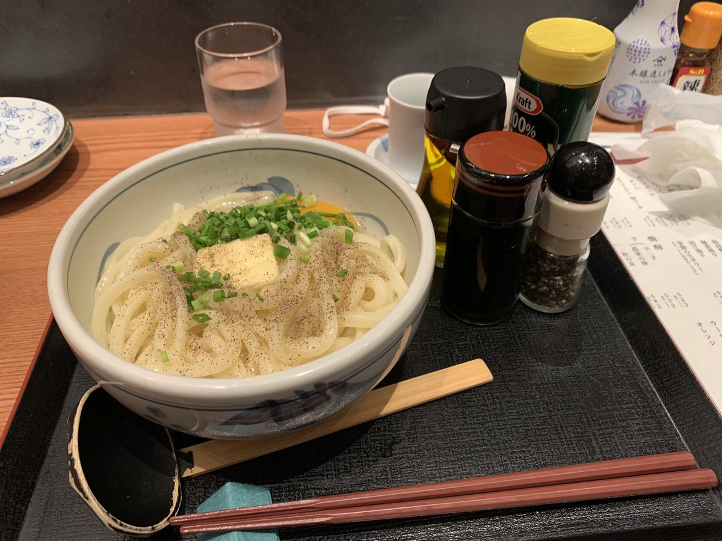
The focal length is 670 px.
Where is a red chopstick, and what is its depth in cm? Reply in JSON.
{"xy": [476, 502], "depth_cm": 29.4}
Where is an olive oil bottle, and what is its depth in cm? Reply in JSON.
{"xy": [450, 130], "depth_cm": 36.6}
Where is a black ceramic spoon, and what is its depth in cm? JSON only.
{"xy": [151, 466], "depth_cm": 30.7}
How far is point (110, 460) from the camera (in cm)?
29.8
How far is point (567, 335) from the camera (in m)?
0.376
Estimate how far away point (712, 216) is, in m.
0.453
